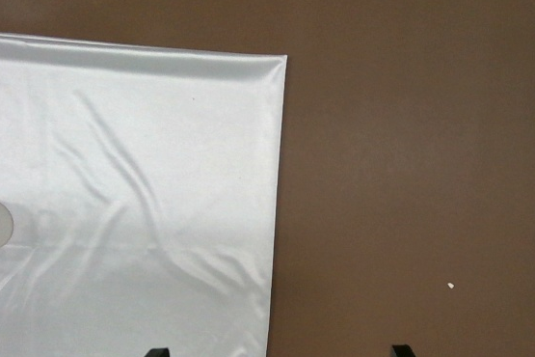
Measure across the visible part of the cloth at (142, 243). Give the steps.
True span ≈ 45.0 cm
Edge pixels: (13, 235), (271, 252)
Span in the image = √((271 − 13)² + (252 − 235)²) = 259 px
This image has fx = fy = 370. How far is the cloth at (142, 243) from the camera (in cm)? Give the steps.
Depth = focal length × true span / span in the image = 370 × 45.0 / 259 = 64.3 cm
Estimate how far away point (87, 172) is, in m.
0.628
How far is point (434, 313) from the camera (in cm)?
63.3
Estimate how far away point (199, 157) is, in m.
0.622
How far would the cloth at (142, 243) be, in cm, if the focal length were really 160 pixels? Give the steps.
Depth = focal length × true span / span in the image = 160 × 45.0 / 259 = 27.8 cm
